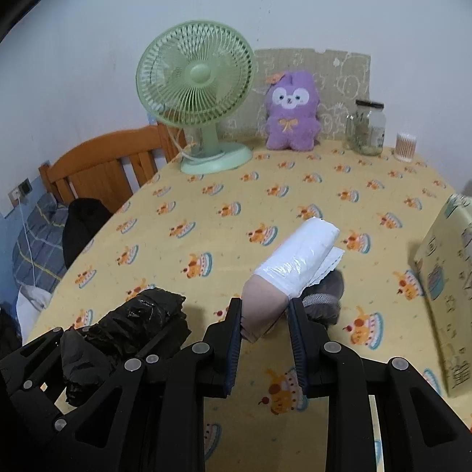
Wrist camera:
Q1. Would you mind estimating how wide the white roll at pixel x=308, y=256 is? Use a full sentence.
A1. Side to side, the width of the white roll at pixel x=308, y=256 is about 3.4 cm.

